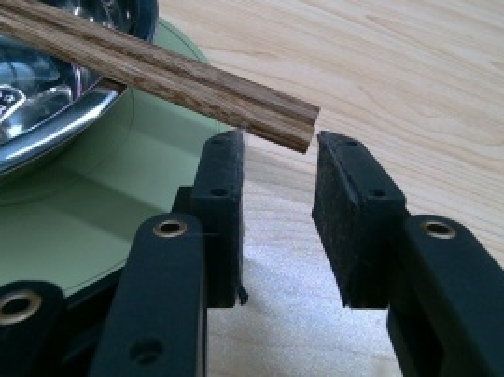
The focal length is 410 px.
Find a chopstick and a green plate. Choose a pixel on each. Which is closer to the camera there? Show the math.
Chopstick: pixel (252, 107), depth ≈ 9.9 cm
Green plate: pixel (43, 226), depth ≈ 13.2 cm
Depths: 9.9 < 13.2
Answer: chopstick
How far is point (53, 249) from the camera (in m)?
0.129
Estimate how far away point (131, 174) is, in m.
0.148
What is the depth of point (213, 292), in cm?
8.2
